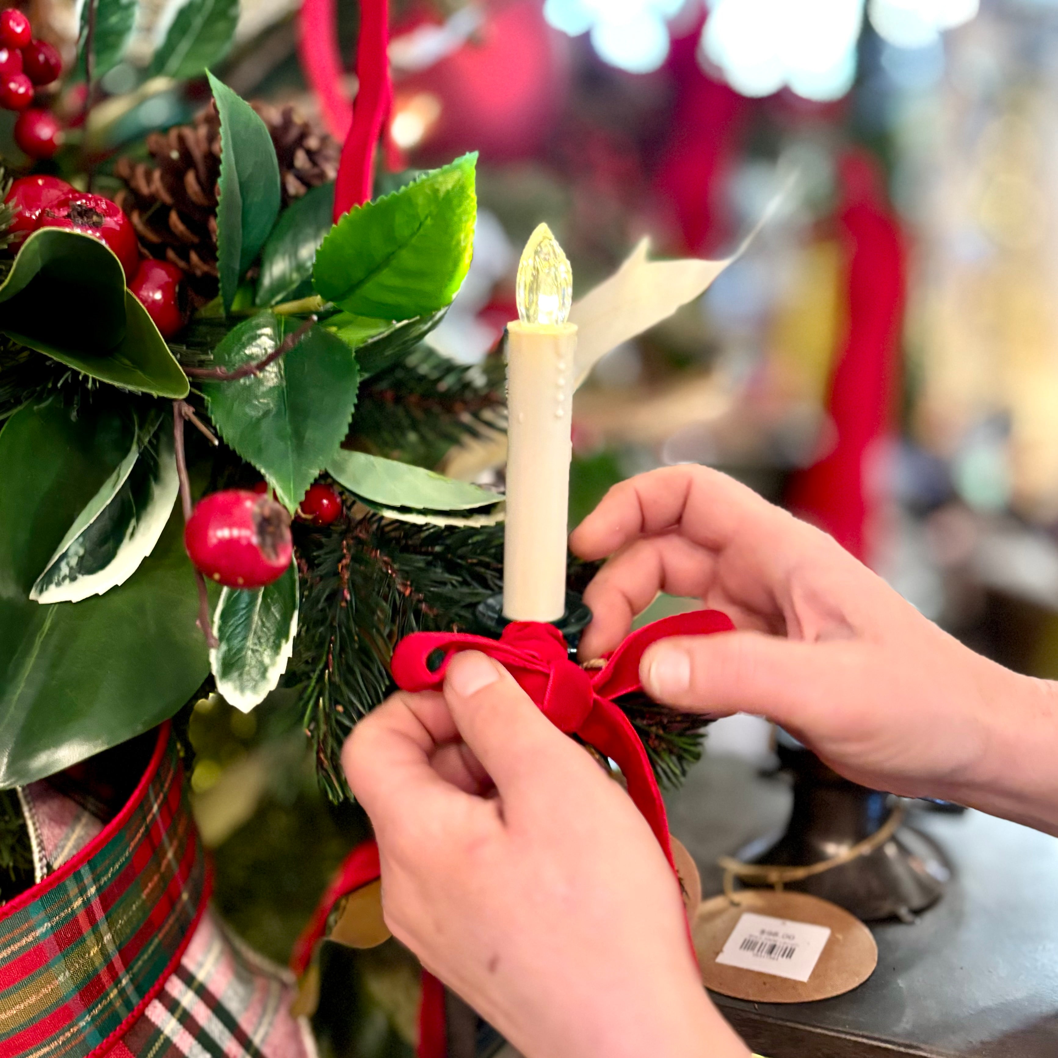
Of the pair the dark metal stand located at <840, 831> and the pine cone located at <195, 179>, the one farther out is the dark metal stand.
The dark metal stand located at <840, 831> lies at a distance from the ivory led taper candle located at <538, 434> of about 9 in.
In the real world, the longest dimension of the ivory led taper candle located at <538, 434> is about 5 in.
